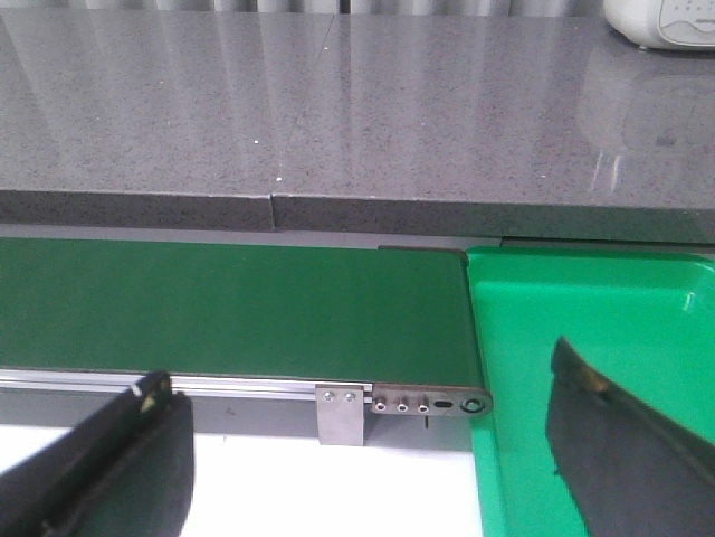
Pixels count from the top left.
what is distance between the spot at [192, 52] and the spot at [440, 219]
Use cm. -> 54.0
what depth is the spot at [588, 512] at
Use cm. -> 9.9
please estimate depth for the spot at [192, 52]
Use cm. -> 85.1
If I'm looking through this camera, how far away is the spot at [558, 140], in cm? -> 61.1
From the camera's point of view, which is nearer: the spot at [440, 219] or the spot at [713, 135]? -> spot at [440, 219]
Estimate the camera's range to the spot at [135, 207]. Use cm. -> 53.3
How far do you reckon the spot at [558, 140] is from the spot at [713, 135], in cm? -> 17.6
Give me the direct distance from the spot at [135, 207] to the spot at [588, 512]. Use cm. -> 51.0
